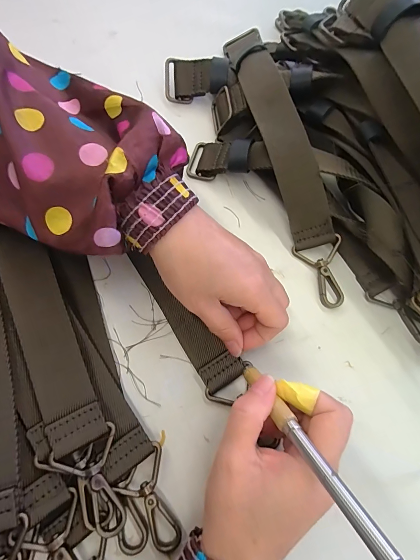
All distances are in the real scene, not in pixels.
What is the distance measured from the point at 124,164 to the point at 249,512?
200 mm

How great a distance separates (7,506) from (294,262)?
0.268 metres

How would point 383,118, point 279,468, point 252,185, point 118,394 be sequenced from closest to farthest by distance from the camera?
point 279,468 < point 118,394 < point 383,118 < point 252,185

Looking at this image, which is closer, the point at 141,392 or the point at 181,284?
the point at 181,284

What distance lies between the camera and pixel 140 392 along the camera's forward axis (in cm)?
24.3

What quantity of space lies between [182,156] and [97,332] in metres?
0.151

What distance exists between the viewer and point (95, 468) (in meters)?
0.205

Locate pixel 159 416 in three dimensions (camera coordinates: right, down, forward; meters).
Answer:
(-0.038, 0.103, 0.238)

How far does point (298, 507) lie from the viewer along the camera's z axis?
6.35 inches

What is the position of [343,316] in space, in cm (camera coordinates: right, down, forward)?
(11.5, 3.1, 27.2)

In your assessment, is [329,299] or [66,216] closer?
[66,216]

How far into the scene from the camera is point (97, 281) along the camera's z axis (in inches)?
10.55

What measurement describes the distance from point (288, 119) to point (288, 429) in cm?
23.9

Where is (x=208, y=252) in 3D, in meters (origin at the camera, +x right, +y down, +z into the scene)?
(-0.001, -0.018, 0.202)

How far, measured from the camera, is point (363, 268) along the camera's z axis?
11.24 inches

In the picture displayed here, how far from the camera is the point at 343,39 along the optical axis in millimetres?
272

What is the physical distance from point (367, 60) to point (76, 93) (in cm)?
23.8

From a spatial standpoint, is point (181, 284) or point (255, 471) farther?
point (181, 284)

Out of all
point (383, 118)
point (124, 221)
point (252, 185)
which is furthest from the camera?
point (252, 185)

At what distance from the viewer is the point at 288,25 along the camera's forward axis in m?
0.333

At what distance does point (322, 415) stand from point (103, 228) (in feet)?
0.539

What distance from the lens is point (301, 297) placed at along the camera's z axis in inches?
10.80

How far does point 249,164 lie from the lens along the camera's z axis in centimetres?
28.4
